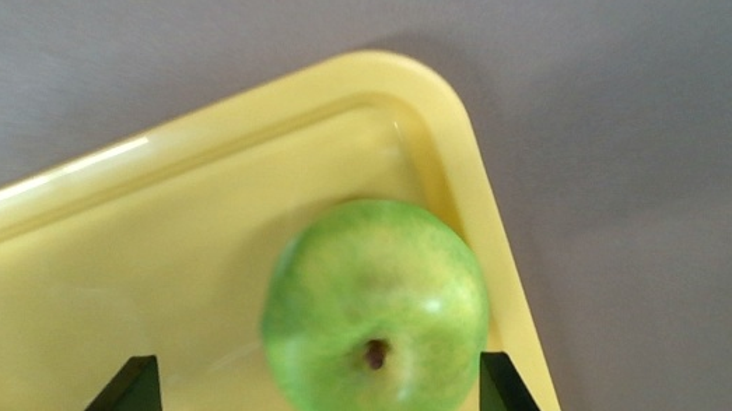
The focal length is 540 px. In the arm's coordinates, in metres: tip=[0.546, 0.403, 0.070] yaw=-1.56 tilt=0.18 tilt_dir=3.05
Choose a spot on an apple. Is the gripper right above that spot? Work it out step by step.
Apple: pixel (375, 315)
Where the gripper would land: (321, 353)
Gap right in the picture ~ 0.017 m
Gap up in the picture ~ 0.012 m
Picture right, in the arm's axes = (cos(yaw), sin(yaw)) = (cos(-1.56), sin(-1.56)) = (0.011, -1.000)
Picture up, in the arm's axes = (-sin(yaw), cos(yaw)) = (1.000, 0.011)
Move = gap right * picture right + gap up * picture up = 0.017 * (0.011, -1.000) + 0.012 * (1.000, 0.011) = (0.012, -0.017) m
Target = tip + move = (0.546, 0.403) + (0.012, -0.017) = (0.558, 0.386) m
Distance to move = sqrt(0.012**2 + (-0.017)**2) = 0.021 m
Lined up (within 0.02 m)? 0.021 >= 0.02, so no
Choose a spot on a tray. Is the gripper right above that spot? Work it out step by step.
Tray: pixel (133, 249)
Where the gripper would land: (321, 353)
Gap right in the picture ~ -0.079 m
Gap up in the picture ~ 0.012 m
Picture right, in the arm's axes = (cos(yaw), sin(yaw)) = (cos(-1.56), sin(-1.56)) = (0.011, -1.000)
Picture up, in the arm's axes = (-sin(yaw), cos(yaw)) = (1.000, 0.011)
Move = gap right * picture right + gap up * picture up = -0.079 * (0.011, -1.000) + 0.012 * (1.000, 0.011) = (0.011, 0.079) m
Target = tip + move = (0.546, 0.403) + (0.011, 0.079) = (0.557, 0.482) m
Distance to move = sqrt(0.011**2 + 0.079**2) = 0.080 m
Lined up (within 0.02 m)? 0.080 >= 0.02, so no
